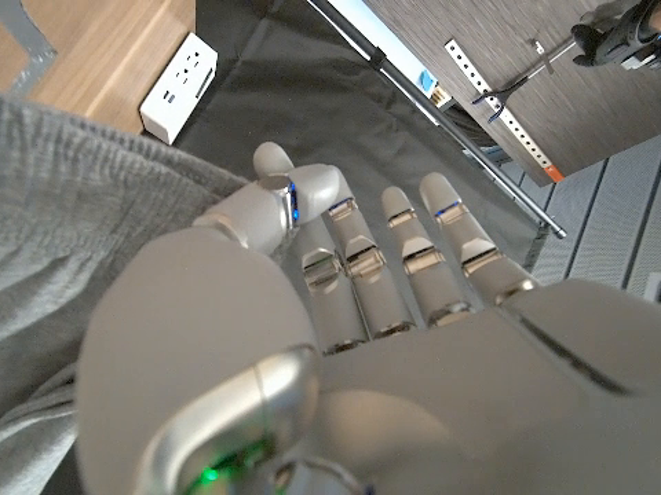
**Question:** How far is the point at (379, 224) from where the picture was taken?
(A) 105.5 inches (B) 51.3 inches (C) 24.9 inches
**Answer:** (C) 24.9 inches

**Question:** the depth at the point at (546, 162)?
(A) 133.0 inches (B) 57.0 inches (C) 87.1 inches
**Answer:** (B) 57.0 inches

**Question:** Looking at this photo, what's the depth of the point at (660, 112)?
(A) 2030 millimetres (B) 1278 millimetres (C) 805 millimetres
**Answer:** (B) 1278 millimetres

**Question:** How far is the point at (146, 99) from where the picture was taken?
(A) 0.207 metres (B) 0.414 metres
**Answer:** (B) 0.414 metres

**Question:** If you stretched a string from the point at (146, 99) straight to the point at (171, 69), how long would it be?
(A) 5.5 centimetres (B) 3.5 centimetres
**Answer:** (A) 5.5 centimetres

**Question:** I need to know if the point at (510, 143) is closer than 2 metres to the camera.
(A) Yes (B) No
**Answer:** (A) Yes

